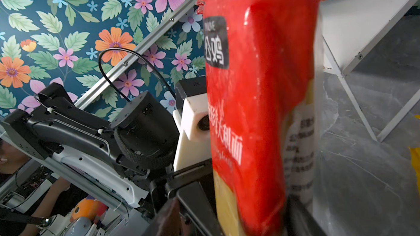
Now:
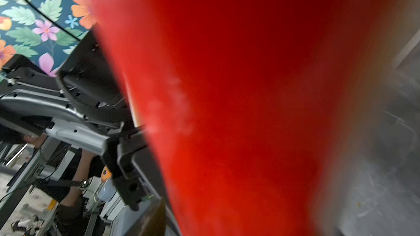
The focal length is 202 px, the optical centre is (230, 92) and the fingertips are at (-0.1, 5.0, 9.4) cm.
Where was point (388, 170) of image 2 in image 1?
[381, 232]
